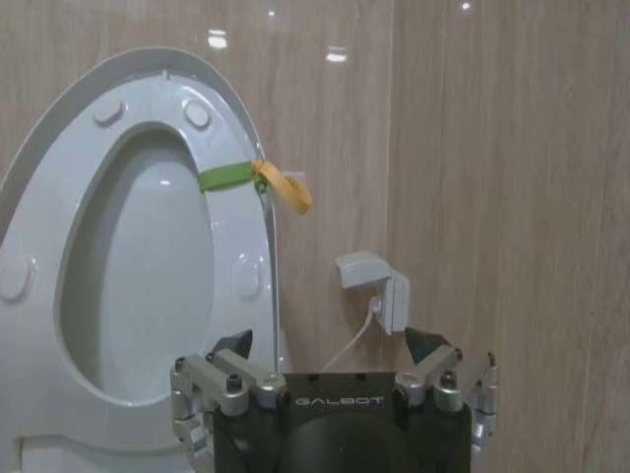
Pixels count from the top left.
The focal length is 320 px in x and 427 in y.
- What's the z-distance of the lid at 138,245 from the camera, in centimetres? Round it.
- 49 centimetres
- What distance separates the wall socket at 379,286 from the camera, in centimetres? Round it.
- 73 centimetres
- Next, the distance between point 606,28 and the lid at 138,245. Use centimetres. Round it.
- 60 centimetres
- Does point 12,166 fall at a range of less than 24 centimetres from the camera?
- No
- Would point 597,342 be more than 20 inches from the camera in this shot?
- No
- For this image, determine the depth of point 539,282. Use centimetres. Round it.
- 36 centimetres
